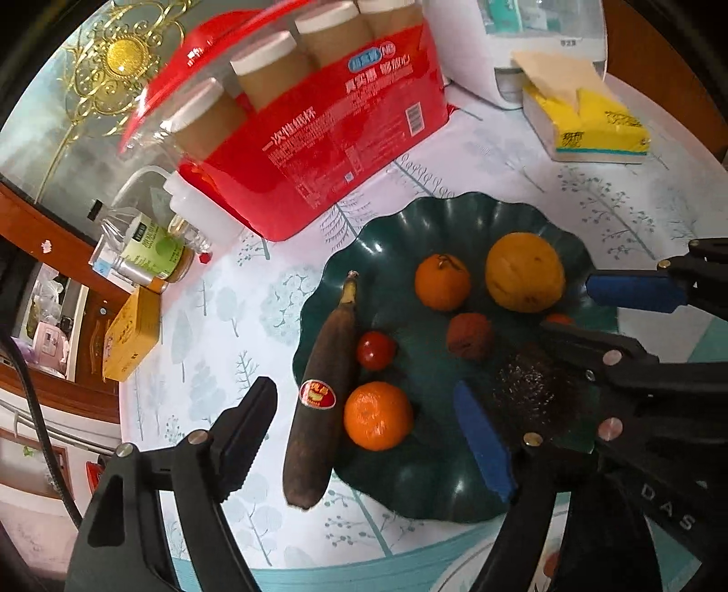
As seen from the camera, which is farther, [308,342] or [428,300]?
[308,342]

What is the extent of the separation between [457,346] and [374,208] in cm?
17.7

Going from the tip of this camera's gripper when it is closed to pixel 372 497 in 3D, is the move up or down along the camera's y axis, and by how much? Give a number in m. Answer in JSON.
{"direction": "down", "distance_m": 0.089}

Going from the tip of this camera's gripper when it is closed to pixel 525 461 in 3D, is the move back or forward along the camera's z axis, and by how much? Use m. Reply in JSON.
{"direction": "back", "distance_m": 0.068}

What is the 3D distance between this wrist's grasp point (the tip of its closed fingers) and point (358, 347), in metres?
0.063

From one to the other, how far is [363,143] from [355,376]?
21.9 centimetres

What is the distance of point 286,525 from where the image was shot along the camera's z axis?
18.7 centimetres

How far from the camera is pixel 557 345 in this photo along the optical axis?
92 mm

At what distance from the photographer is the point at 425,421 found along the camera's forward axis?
179 millimetres

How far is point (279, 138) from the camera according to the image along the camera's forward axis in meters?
0.191

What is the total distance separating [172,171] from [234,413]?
0.333 metres

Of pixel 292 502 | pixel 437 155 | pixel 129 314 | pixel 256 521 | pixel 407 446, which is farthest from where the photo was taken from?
pixel 129 314

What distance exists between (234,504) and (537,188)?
1.417ft

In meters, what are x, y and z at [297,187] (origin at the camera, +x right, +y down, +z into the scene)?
(-0.062, -0.116, 0.247)

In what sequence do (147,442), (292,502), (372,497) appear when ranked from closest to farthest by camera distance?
(292,502) → (372,497) → (147,442)

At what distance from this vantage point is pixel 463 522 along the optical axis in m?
0.127

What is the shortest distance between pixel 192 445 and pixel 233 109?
0.223 meters

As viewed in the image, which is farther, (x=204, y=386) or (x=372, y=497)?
(x=204, y=386)

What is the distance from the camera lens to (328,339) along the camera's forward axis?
0.191 m

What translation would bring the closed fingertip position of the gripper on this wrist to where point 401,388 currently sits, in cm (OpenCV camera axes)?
(2.8, 2.2, 6.3)

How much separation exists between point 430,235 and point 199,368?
0.295 meters

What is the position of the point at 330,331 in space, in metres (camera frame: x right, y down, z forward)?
(-0.022, 0.016, 0.193)

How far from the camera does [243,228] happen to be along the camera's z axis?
353mm

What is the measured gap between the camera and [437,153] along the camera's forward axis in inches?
10.60

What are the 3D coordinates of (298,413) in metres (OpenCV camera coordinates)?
(-0.040, 0.066, 0.165)

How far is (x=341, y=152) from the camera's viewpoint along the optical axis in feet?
0.788
